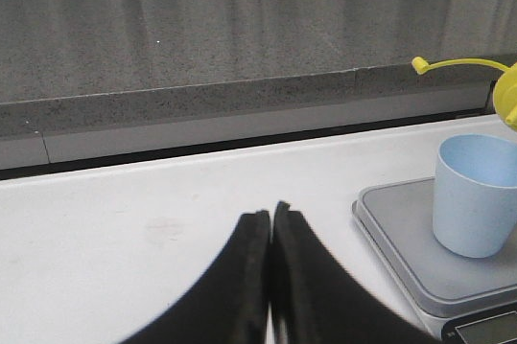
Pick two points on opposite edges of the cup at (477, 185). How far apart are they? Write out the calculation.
Actual size ≈ 10.0 cm
Edges: (445, 246), (502, 139)
Size in the image = √((502 - 445)² + (246 - 139)²) = 121 px
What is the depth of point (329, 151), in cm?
59.5
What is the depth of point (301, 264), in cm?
9.0
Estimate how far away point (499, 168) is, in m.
0.39
